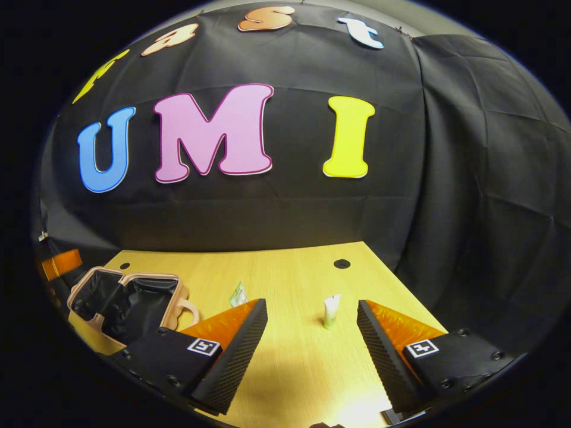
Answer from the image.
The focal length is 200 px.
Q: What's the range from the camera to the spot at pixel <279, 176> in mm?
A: approx. 549 millimetres
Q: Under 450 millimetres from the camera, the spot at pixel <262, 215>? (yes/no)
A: no
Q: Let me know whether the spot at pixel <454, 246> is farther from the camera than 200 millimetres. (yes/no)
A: yes
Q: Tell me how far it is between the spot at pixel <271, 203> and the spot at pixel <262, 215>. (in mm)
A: approx. 53 millimetres
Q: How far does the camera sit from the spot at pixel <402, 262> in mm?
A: approx. 731 millimetres
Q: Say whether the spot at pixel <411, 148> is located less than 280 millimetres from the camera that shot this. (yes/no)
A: no
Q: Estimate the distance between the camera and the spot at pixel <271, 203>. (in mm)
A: approx. 587 millimetres
